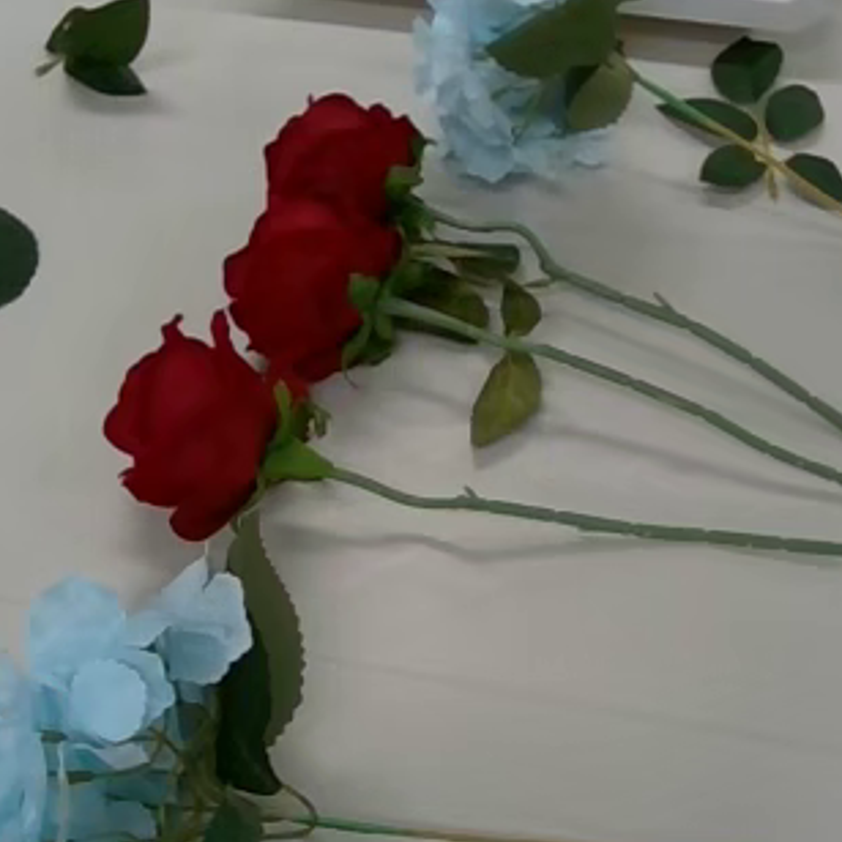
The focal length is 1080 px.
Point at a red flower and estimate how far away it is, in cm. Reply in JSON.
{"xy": [340, 154], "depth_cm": 49.5}
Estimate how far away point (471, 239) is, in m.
0.560
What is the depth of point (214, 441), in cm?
41.3
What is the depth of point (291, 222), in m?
0.465
